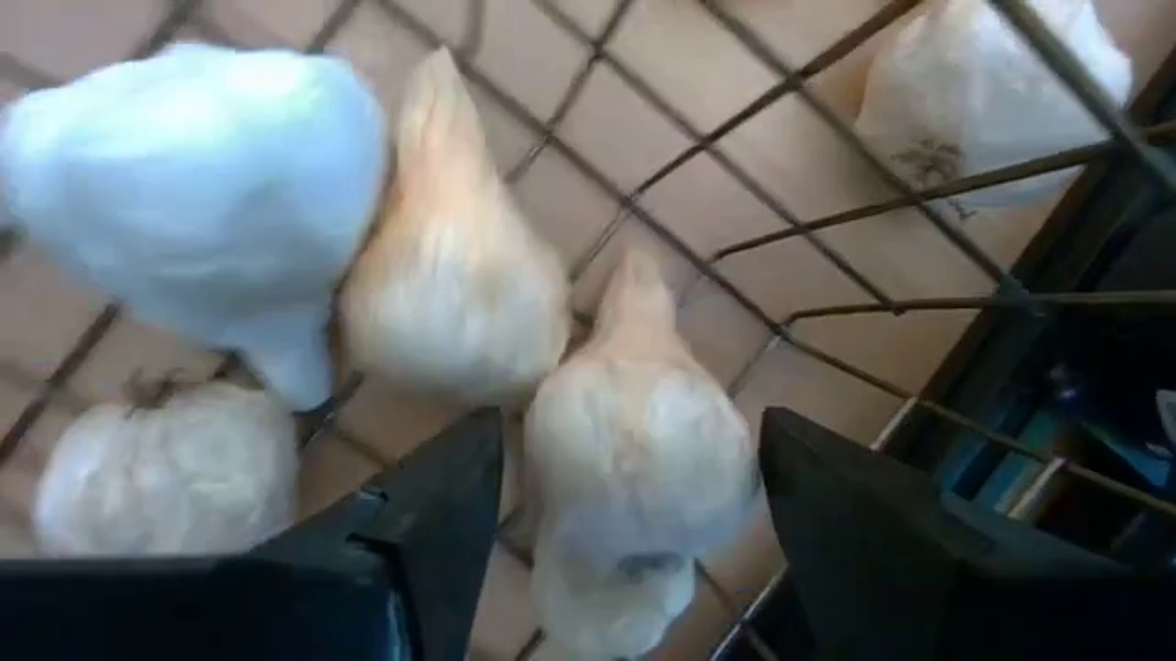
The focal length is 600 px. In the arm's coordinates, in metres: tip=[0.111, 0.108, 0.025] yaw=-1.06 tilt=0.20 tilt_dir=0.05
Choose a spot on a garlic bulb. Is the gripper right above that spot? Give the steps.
Garlic bulb: pixel (633, 458)
Where the gripper would land: (648, 432)
Gap right in the picture ≈ -0.007 m
Gap up in the picture ≈ 0.003 m
Picture right, in the arm's axes = (cos(yaw), sin(yaw)) = (cos(-1.06), sin(-1.06)) = (0.489, -0.872)
Picture up, in the arm's axes = (-sin(yaw), cos(yaw)) = (0.872, 0.489)
Move = gap right · picture right + gap up · picture up = -0.007 · (0.489, -0.872) + 0.003 · (0.872, 0.489) = (-0.001, 0.008) m
Goal = tip + move = (0.111, 0.108) + (-0.001, 0.008) = (0.110, 0.116) m
Length of the move = √((-0.001)² + 0.008²) = 0.008 m
Lined up (within 0.02 m)? 0.008 < 0.02, so yes
